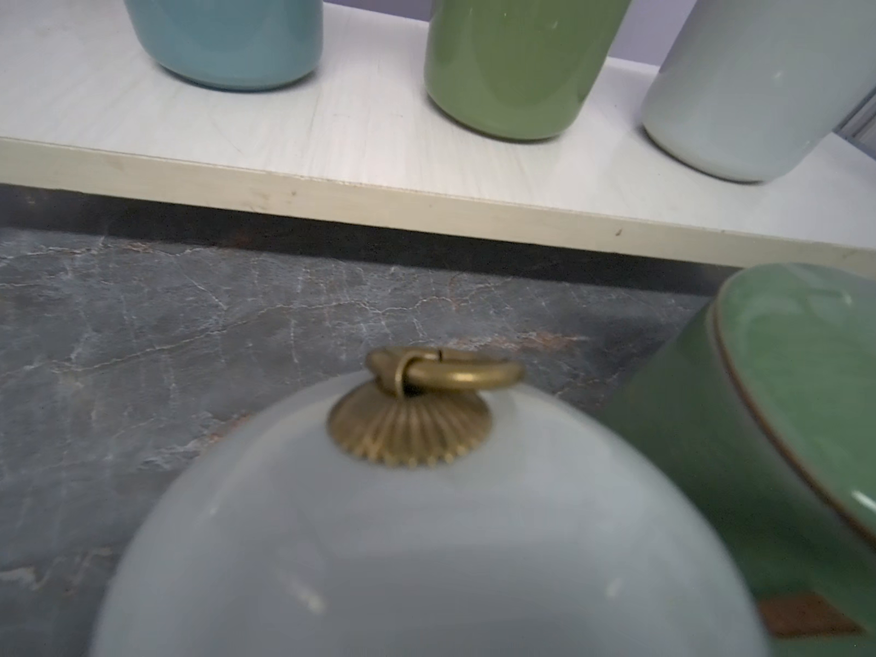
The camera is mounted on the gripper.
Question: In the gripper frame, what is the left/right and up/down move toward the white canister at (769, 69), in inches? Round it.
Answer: Right 5 inches, up 4 inches

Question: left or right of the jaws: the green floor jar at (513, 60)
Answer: Right

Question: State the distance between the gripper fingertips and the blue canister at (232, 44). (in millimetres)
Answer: 165 millimetres

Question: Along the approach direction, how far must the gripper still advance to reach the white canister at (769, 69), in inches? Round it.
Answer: 4 inches

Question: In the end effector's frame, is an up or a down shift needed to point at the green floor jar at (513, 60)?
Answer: Up

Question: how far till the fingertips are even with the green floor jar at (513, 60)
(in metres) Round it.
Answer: 0.10 metres

